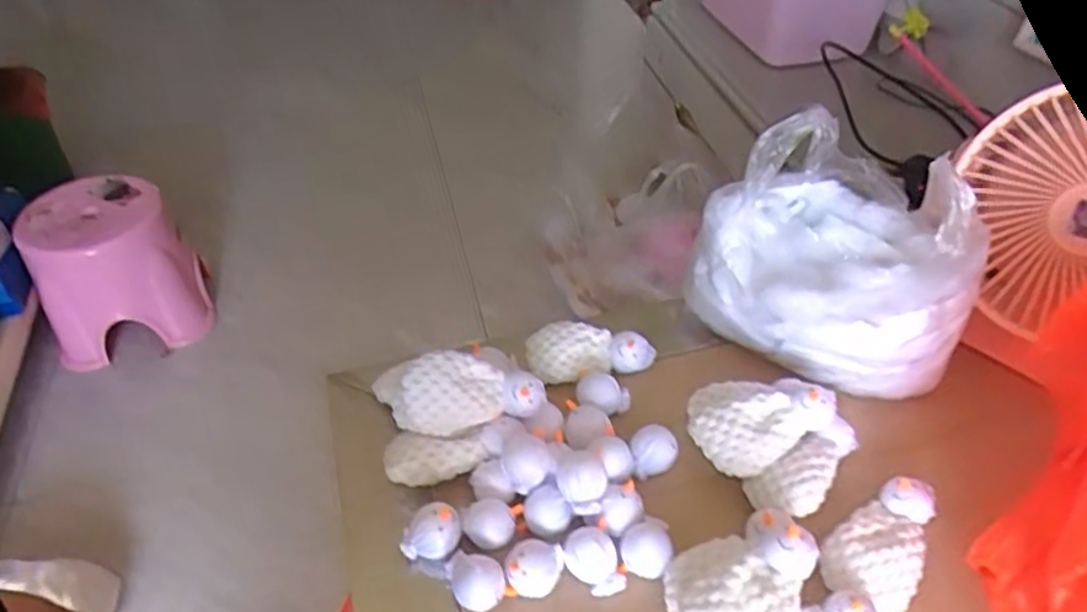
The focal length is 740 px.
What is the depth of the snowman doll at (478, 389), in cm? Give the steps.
Edge pixels: (394, 420), (543, 383)
Physical size ≈ 8.2 cm
Apparent size = √((543 - 394)² + (420 - 383)²) = 154 px
Distance from the camera = focal length · physical size / apparent size = 740 · 8.2 / 154 = 39.4 cm
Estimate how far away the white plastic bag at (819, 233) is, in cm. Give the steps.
Edge pixels: (707, 199), (972, 309)
Physical size ≈ 16.7 cm
Apparent size = √((972 - 707)² + (309 - 199)²) = 287 px
Distance from the camera = focal length · physical size / apparent size = 740 · 16.7 / 287 = 43.1 cm
